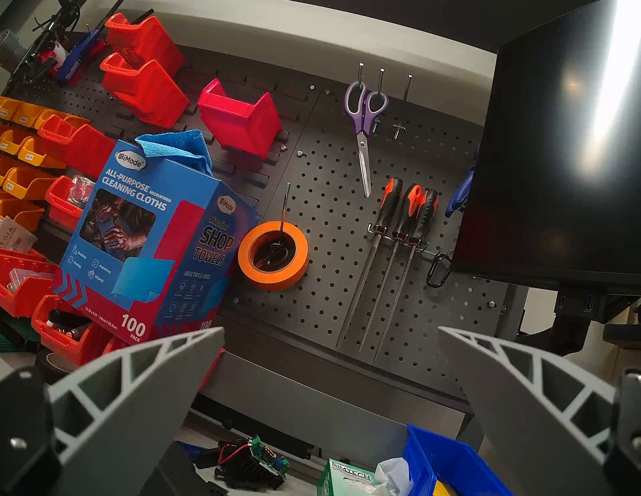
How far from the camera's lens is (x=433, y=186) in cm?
58.7

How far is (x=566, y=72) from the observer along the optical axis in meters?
0.314

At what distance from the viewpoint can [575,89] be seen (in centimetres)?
29.9

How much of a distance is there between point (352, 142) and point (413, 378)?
1.463ft

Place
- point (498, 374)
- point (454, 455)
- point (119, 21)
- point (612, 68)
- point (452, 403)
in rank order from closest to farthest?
1. point (498, 374)
2. point (612, 68)
3. point (454, 455)
4. point (452, 403)
5. point (119, 21)

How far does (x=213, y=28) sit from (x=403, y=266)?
0.854 metres

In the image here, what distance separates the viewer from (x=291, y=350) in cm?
55.3

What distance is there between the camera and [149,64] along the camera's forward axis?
52.0 centimetres

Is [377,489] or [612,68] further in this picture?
[377,489]

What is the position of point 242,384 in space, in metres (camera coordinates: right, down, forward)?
(-0.127, 0.221, 0.515)

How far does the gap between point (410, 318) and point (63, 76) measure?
0.842 metres

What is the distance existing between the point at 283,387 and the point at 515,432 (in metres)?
0.487

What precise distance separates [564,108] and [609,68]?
64mm

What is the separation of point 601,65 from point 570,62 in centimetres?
4.6

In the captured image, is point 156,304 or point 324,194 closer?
point 156,304

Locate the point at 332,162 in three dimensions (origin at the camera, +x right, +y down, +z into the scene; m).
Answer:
(0.023, -0.165, 0.616)

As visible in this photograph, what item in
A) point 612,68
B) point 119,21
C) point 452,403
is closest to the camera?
point 612,68

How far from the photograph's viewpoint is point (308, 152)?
24.61 inches

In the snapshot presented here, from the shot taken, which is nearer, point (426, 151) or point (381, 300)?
point (381, 300)

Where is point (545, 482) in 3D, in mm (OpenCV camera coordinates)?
(48, 51, 57)

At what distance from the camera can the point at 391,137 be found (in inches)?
24.23

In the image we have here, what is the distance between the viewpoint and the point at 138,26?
53.6cm

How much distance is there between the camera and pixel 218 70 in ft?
2.255
